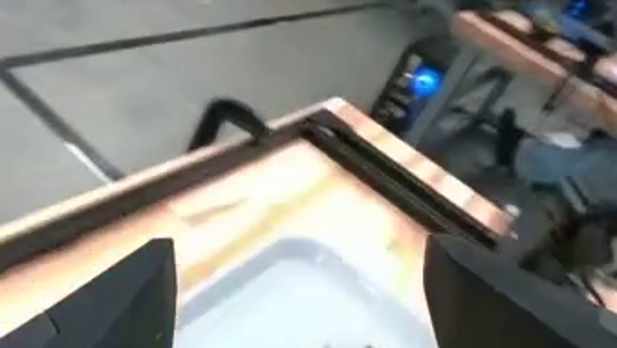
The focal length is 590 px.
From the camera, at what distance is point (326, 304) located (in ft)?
2.03

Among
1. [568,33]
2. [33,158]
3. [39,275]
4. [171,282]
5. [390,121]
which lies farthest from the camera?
[390,121]

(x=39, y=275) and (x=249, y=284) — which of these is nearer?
(x=39, y=275)

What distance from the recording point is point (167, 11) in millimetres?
3402

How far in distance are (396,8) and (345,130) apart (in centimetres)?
482.1

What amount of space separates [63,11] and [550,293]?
10.410 ft

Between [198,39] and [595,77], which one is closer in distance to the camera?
[595,77]

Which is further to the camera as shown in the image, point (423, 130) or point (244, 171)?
point (423, 130)

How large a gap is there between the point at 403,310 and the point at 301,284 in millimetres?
112

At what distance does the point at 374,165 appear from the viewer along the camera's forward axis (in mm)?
902

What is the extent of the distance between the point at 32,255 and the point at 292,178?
0.37 metres

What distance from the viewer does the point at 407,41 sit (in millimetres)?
4985

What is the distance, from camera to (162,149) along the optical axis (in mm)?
2274

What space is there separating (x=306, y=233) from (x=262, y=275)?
0.360 feet

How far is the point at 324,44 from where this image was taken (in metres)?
4.03

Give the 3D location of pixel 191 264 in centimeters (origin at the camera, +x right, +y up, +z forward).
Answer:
(-11.7, -9.0, 58.0)

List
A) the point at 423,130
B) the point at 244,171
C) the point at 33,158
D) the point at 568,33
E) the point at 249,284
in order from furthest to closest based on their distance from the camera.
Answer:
the point at 423,130 → the point at 568,33 → the point at 33,158 → the point at 244,171 → the point at 249,284

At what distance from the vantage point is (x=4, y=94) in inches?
83.34

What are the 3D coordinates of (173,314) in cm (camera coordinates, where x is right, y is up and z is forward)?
(-2.3, -2.4, 9.9)

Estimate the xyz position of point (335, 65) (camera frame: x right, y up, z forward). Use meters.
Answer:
(0.162, 0.693, 3.801)

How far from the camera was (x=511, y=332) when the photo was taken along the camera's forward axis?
0.267 ft

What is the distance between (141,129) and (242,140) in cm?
166.0

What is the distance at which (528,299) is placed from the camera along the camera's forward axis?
0.08 meters
